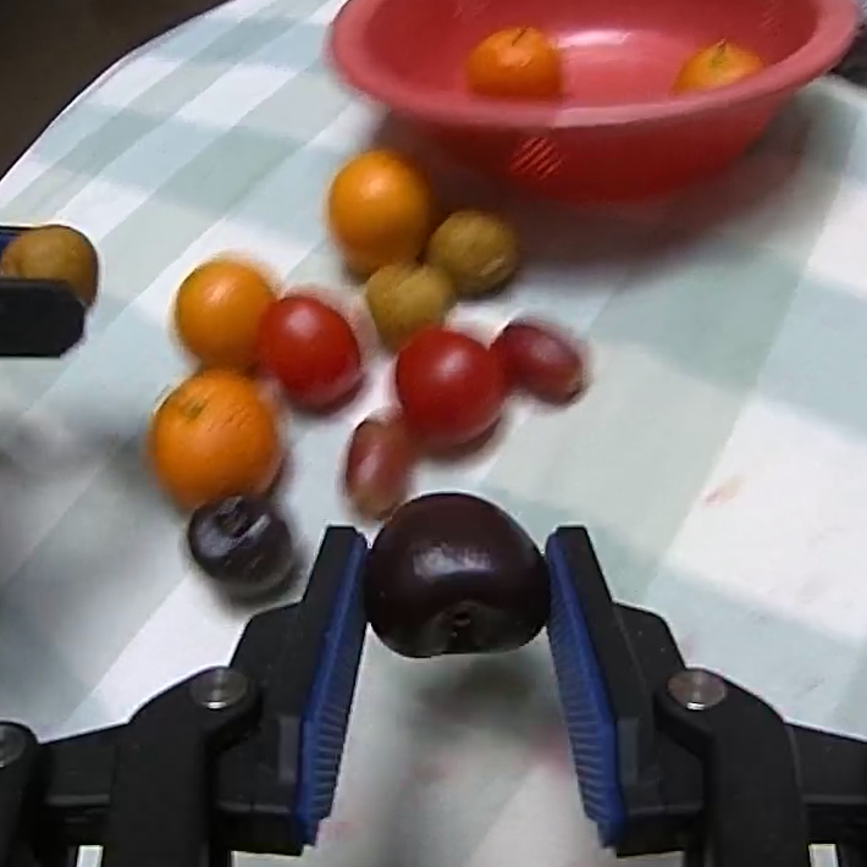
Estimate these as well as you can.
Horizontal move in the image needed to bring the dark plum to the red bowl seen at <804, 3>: right.
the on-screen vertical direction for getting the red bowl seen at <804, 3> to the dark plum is down
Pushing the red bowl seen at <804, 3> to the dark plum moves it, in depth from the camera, closer
